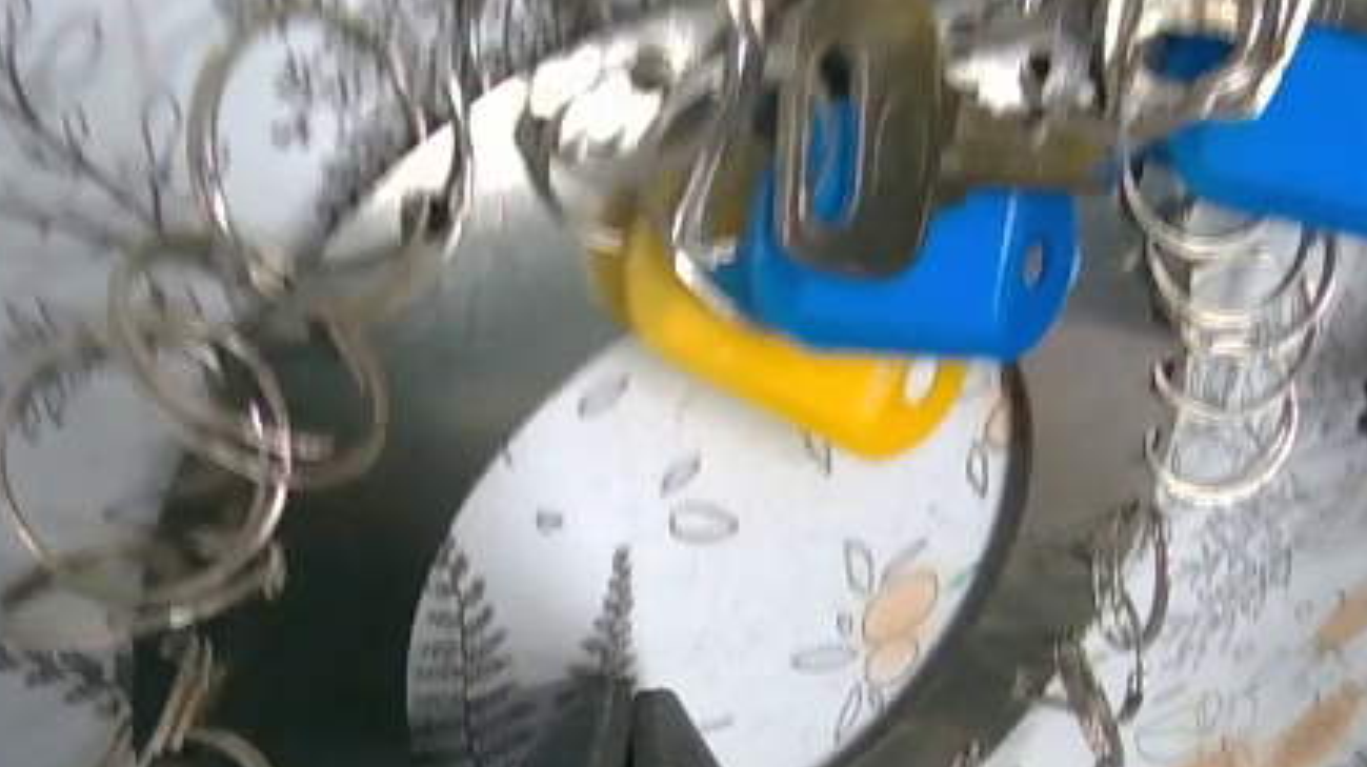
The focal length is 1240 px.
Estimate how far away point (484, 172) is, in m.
0.106
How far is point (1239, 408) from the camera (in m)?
0.184
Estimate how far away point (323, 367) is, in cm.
10.8
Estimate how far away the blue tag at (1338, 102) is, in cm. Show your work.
Real span ≈ 2.1 cm
Endpoints: (1308, 224), (1355, 34)
Span in pixels = √((1355 - 1308)² + (224 - 34)²) = 196 px
Depth = focal length · real span / span in pixels = 1240 · 2.1 / 196 = 13.3 cm
